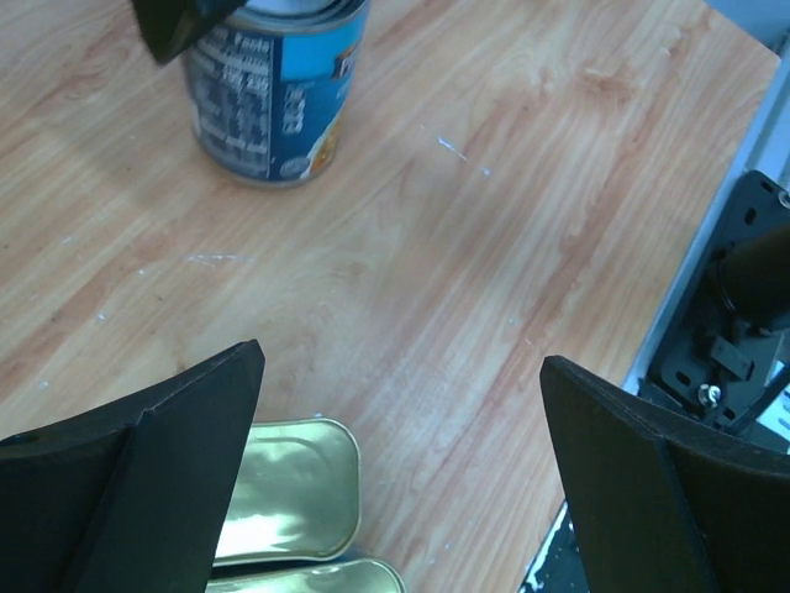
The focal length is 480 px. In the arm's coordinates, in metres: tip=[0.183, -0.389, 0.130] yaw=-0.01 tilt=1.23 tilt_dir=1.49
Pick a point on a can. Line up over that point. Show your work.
Can: pixel (269, 74)
Where the gripper would land: (357, 409)
Gap right in the picture ≈ -0.054 m
Gap up in the picture ≈ 0.117 m
Picture right, in the arm's axes = (cos(yaw), sin(yaw)) = (cos(-0.01), sin(-0.01)) = (1.000, -0.010)
Picture up, in the arm's axes = (-sin(yaw), cos(yaw)) = (0.010, 1.000)
Move = gap right × picture right + gap up × picture up = -0.054 × (1.000, -0.010) + 0.117 × (0.010, 1.000) = (-0.053, 0.118) m
Goal = tip + move = (0.183, -0.389) + (-0.053, 0.118) = (0.130, -0.271) m
Length of the move = √((-0.053)² + 0.118²) = 0.129 m
Lined up before moving (within 0.02 m)? 0.129 ≥ 0.02, so no
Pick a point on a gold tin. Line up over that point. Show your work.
Gold tin: pixel (294, 500)
Where the gripper would land: (357, 409)
Gap right in the picture ≈ -0.029 m
Gap up in the picture ≈ -0.044 m
Picture right, in the arm's axes = (cos(yaw), sin(yaw)) = (cos(-0.01), sin(-0.01)) = (1.000, -0.010)
Picture up, in the arm's axes = (-sin(yaw), cos(yaw)) = (0.010, 1.000)
Move = gap right × picture right + gap up × picture up = -0.029 × (1.000, -0.010) + (-0.044) × (0.010, 1.000) = (-0.029, -0.044) m
Goal = tip + move = (0.183, -0.389) + (-0.029, -0.044) = (0.154, -0.433) m
Length of the move = √((-0.029)² + (-0.044)²) = 0.053 m
Lined up before moving (within 0.02 m)? 0.053 ≥ 0.02, so no
